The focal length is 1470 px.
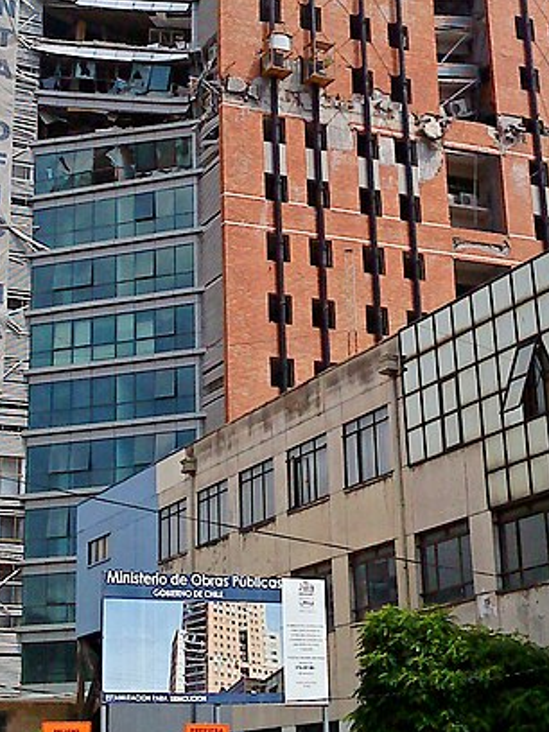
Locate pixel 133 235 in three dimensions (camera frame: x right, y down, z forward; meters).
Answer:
(-7.10, -6.55, 73.96)

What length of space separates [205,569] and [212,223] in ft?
86.0

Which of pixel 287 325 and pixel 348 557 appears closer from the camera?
pixel 348 557

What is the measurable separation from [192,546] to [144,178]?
29.0 m

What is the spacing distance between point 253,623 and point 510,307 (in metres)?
9.69

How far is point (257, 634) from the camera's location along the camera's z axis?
35759 millimetres

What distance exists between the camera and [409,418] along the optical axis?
38459 millimetres

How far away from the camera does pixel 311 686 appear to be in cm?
3582

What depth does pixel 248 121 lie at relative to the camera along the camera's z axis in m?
73.4

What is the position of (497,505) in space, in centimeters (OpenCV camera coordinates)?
(515, 319, 3453)

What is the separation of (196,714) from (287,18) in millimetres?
40091

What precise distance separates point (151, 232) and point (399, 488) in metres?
37.7

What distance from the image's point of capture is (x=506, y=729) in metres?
30.3

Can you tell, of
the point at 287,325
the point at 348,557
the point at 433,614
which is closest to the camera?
the point at 433,614

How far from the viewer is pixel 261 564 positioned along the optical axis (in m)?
45.6

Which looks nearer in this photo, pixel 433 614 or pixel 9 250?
pixel 433 614

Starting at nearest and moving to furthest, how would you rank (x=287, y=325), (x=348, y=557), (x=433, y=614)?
(x=433, y=614)
(x=348, y=557)
(x=287, y=325)

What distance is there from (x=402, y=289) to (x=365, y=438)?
3422 cm

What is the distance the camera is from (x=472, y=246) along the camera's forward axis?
254 feet

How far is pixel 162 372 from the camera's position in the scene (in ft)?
235

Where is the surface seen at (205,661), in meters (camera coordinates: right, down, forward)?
(-1.61, 6.81, 34.77)

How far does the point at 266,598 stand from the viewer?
1417 inches

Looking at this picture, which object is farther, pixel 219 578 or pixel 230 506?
pixel 230 506
